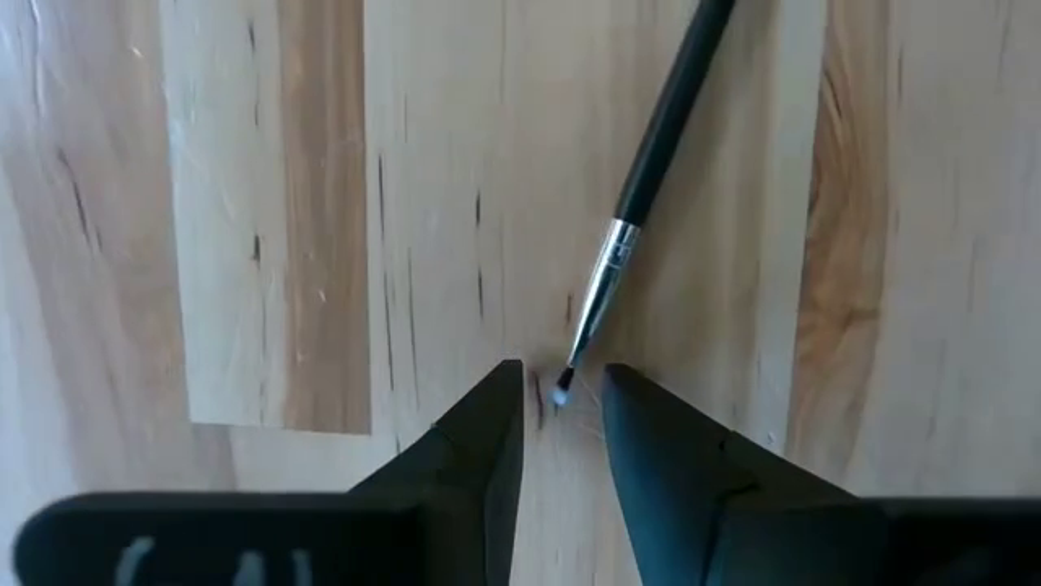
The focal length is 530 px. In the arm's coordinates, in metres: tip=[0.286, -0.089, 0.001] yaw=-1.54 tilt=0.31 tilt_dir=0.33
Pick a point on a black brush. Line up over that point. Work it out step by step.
Black brush: at (661, 121)
Going straight down, the gripper lands at: (573, 390)
Gap right in the image ≈ 0.016 m
Gap up in the image ≈ 0.053 m
Image right, in the arm's axes = (cos(yaw), sin(yaw)) = (cos(-1.54), sin(-1.54)) = (0.031, -1.000)
Image up, in the arm's axes = (-sin(yaw), cos(yaw)) = (1.000, 0.031)
Move = gap right * image right + gap up * image up = 0.016 * (0.031, -1.000) + 0.053 * (1.000, 0.031) = (0.053, -0.014) m
Target = tip + move = (0.286, -0.089) + (0.053, -0.014) = (0.339, -0.103) m
Distance to move = sqrt(0.053^2 + (-0.014)^2) = 0.055 m
Lined up already (within 0.02 m)? 0.055 >= 0.02, so no
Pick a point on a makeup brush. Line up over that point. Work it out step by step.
Makeup brush: at (641, 171)
Going straight down, the gripper lands at: (573, 390)
Gap right in the image ≈ 0.012 m
Gap up in the image ≈ 0.044 m
Image right, in the arm's axes = (cos(yaw), sin(yaw)) = (cos(-1.54), sin(-1.54)) = (0.031, -1.000)
Image up, in the arm's axes = (-sin(yaw), cos(yaw)) = (1.000, 0.031)
Move = gap right * image right + gap up * image up = 0.012 * (0.031, -1.000) + 0.044 * (1.000, 0.031) = (0.044, -0.011) m
Target = tip + move = (0.286, -0.089) + (0.044, -0.011) = (0.330, -0.100) m
Distance to move = sqrt(0.044^2 + (-0.011)^2) = 0.045 m
Lined up already (within 0.02 m)? 0.045 >= 0.02, so no
